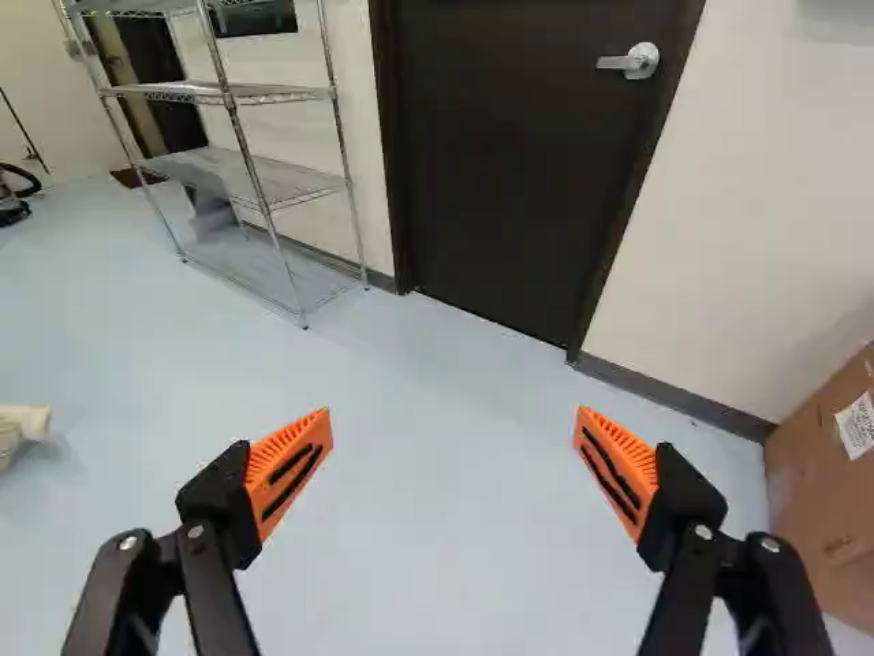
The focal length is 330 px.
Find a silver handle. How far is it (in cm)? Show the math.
Pixel: (638, 64)
Edge pixels: (597, 60), (658, 60)
Span in pixels = 658 − 597 = 61 px
True span ≈ 14.2 cm
Depth = focal length × true span ÷ span in pixels = 330 × 14.2 ÷ 61 = 76.8 cm
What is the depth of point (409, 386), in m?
1.19
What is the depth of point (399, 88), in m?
1.16
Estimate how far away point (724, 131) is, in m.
0.74
